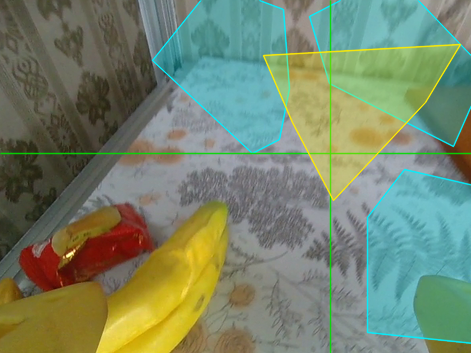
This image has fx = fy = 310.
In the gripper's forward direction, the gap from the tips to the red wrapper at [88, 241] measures 117 millimetres.
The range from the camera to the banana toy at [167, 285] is 193 millimetres.
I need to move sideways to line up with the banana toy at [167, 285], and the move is 56 millimetres left.
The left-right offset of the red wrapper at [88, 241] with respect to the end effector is 125 millimetres left.
